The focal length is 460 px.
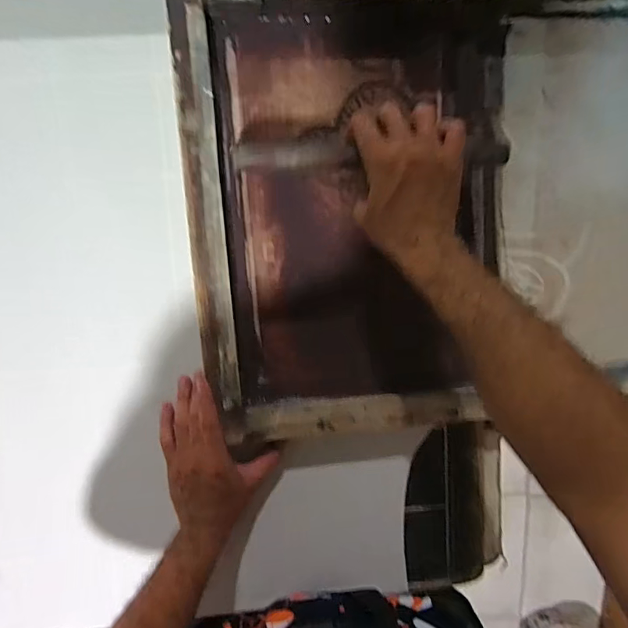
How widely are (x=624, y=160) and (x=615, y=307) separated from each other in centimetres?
16.8

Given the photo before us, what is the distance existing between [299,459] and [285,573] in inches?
7.44

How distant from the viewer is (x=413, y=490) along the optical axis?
0.545 metres

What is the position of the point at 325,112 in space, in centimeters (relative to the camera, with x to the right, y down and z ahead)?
(1.1, -21.0, 51.9)

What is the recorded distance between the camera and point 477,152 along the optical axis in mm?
546

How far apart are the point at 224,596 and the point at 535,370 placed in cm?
43.5

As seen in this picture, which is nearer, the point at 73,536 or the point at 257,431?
the point at 257,431

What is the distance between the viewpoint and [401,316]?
0.518 metres

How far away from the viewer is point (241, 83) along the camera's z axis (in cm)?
50.9

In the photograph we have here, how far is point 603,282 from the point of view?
57.5 cm

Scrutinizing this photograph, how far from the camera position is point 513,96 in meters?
0.548

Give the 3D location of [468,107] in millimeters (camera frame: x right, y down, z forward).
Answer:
(169, -224, 548)

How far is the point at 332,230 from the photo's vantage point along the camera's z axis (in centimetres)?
52.3

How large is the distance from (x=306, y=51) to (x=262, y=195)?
0.151 metres

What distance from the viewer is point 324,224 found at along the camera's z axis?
0.522 m

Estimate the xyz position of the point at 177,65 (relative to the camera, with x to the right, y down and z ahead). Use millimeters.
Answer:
(-132, -235, 468)

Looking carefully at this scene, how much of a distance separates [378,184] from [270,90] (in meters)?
0.188

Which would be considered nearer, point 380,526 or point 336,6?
point 336,6

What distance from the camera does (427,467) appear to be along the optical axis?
1.796 ft

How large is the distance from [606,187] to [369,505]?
466mm

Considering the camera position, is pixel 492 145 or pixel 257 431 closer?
pixel 257 431
